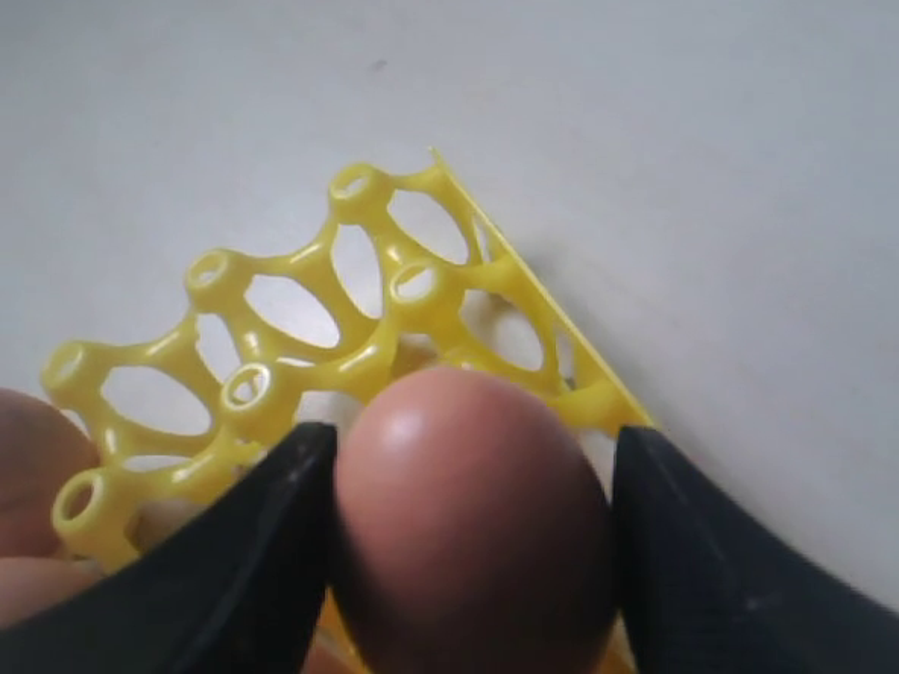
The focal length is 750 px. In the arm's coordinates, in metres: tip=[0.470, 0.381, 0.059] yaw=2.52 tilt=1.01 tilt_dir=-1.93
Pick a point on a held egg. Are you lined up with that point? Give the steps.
Held egg: pixel (463, 515)
Going straight down, the gripper lands at: (480, 477)
Offset right in the picture ≈ 0.005 m (measured in the arm's xy plane; from this camera angle, the point appears left of the landing spot)
Offset up in the picture ≈ -0.012 m
Picture right, in the arm's axes = (cos(yaw), sin(yaw)) = (cos(2.52), sin(2.52)) = (-0.813, 0.582)
Picture up, in the arm's axes = (-sin(yaw), cos(yaw)) = (-0.582, -0.813)
Move = offset right × picture right + offset up × picture up = 0.005 × (-0.813, 0.582) + (-0.012) × (-0.582, -0.813) = (0.003, 0.013) m
Target = tip + move = (0.470, 0.381) + (0.003, 0.013) = (0.473, 0.394) m
Length of the move = √(0.003² + 0.013²) = 0.013 m
Lined up (within 0.02 m)? 0.013 < 0.02, so yes
